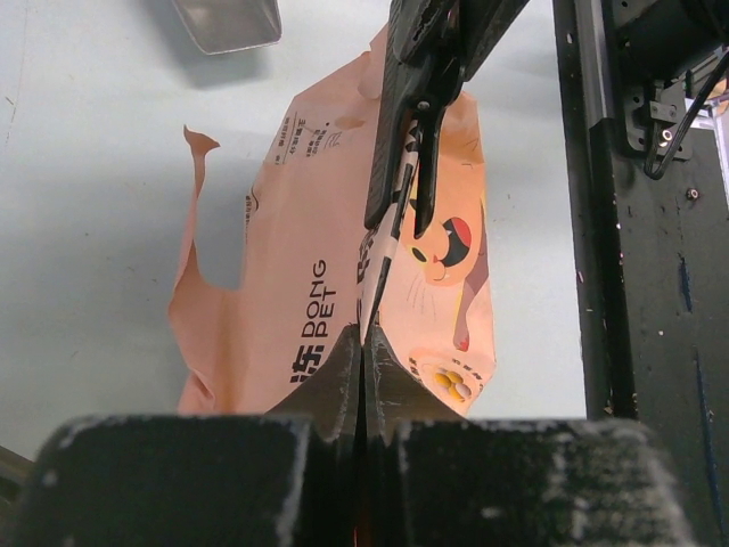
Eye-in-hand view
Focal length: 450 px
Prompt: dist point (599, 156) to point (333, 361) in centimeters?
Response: 37.0

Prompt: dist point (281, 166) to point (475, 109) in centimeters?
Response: 10.1

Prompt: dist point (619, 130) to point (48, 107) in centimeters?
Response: 43.2

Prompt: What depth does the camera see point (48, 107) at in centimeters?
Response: 27.5

